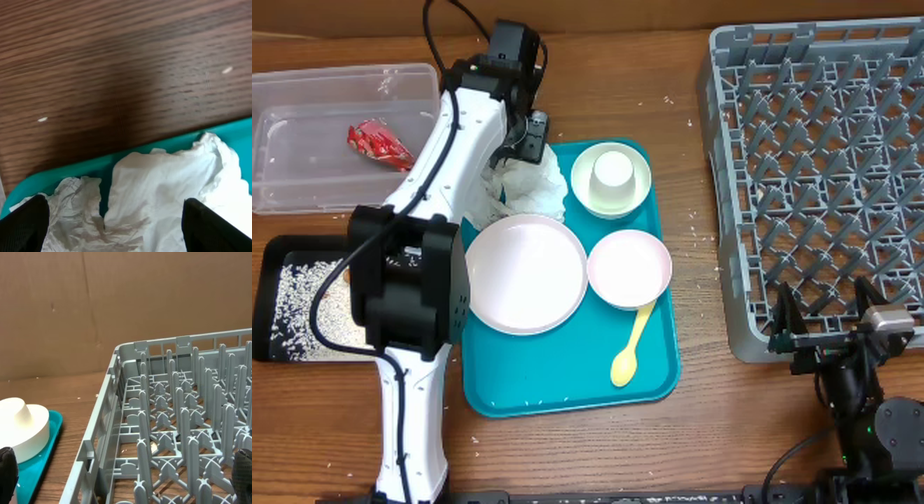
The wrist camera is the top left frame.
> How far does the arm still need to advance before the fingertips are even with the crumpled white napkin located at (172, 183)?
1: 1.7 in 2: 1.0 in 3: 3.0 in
2: 1.0 in
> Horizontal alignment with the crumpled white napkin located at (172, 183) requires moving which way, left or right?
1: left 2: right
2: right
